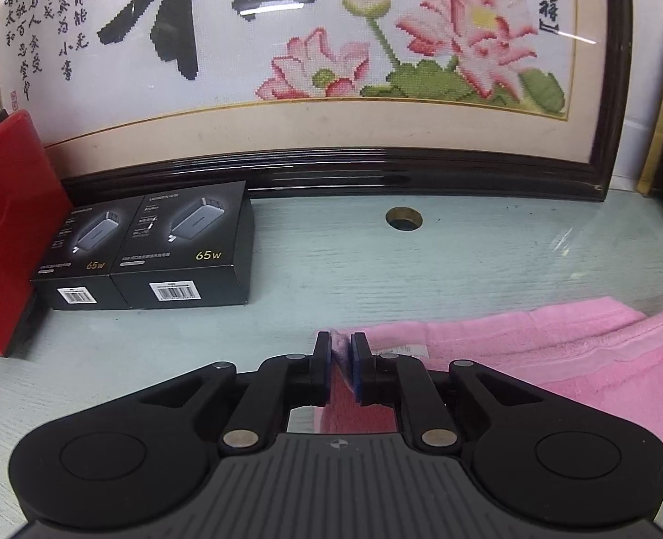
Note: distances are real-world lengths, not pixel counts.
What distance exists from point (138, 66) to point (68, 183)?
17.2cm

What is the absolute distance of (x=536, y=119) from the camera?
0.292 m

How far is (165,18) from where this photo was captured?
9.19 inches

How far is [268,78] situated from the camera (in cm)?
27.9

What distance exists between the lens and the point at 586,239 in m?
0.302

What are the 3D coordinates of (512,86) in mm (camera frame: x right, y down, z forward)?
(182, -185, 274)

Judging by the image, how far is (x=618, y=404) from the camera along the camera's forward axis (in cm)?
16.8

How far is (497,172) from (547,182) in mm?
70

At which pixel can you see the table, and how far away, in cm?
(476, 260), 28.8 cm

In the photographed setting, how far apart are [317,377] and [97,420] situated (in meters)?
0.065

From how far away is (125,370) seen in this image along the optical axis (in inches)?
8.70

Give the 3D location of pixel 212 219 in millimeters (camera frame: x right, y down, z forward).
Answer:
(-94, -39, 256)

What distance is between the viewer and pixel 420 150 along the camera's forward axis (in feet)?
1.035

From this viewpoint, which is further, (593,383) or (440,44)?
(440,44)

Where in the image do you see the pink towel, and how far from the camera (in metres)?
(568, 355), 0.201 metres

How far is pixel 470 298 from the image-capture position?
26.0cm

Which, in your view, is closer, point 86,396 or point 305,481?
point 305,481

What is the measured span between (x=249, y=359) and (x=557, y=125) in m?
0.384

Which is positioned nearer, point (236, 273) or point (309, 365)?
point (309, 365)
